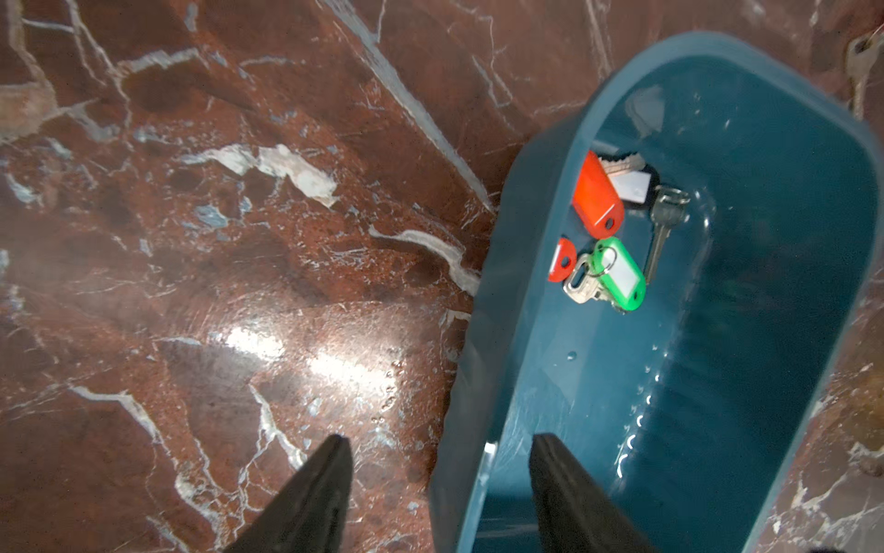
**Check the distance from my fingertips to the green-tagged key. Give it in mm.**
138mm

